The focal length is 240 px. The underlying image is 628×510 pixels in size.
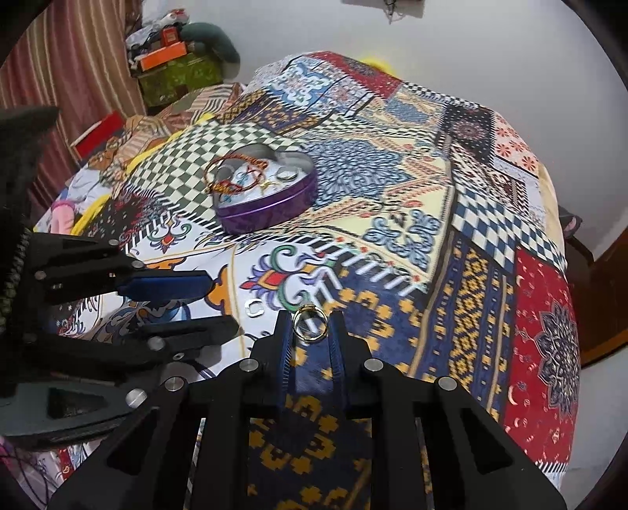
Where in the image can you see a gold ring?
(310,325)

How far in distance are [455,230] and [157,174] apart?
0.358 meters

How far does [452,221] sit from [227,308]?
0.604 feet

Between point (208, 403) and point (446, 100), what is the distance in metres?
0.780

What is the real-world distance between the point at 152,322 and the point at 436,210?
223 mm

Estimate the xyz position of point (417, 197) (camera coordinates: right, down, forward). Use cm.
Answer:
(9.4, -5.3, 18.6)

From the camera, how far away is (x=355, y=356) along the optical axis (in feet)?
0.279

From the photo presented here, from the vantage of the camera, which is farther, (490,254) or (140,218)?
(140,218)

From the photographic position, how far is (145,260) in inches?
7.59

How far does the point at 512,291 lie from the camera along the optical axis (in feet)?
0.505

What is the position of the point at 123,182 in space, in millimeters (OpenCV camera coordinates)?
(-314, -132, 315)

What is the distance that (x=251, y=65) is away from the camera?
1.196 meters

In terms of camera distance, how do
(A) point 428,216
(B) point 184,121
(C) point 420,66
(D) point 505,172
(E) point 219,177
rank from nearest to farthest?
(A) point 428,216
(E) point 219,177
(D) point 505,172
(B) point 184,121
(C) point 420,66

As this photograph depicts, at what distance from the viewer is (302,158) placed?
8.55 inches

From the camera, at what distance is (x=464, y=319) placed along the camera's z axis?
13.9 cm

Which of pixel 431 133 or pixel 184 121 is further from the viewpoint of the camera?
pixel 184 121

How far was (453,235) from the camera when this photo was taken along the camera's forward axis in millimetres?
170

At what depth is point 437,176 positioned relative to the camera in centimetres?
20.3

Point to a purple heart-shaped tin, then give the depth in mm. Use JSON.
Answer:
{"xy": [271, 208], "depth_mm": 199}

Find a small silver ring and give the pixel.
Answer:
(254, 307)
